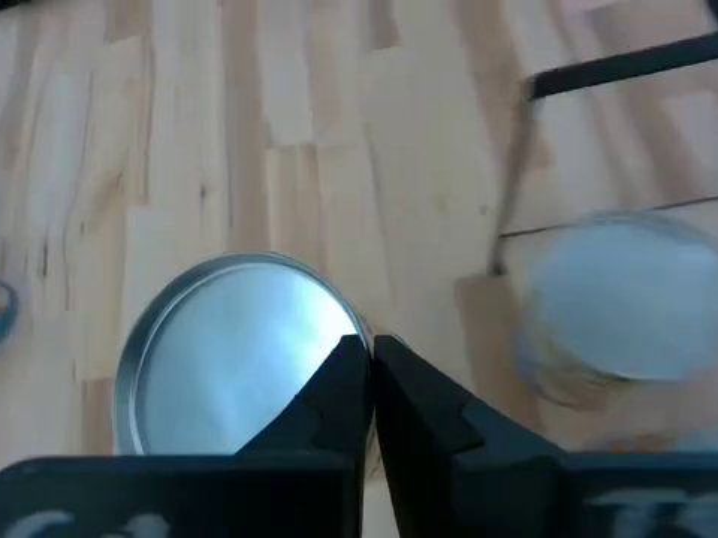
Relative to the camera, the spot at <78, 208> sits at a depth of 16.7 in.
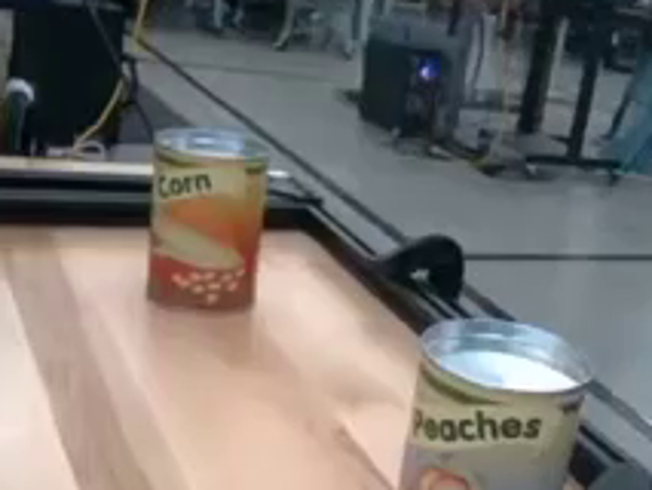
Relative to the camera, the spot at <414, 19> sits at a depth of 216.8 in.
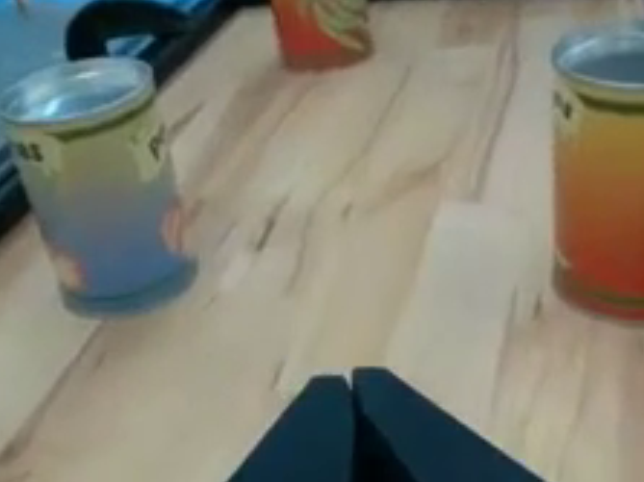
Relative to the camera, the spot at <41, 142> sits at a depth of 14.8 in.
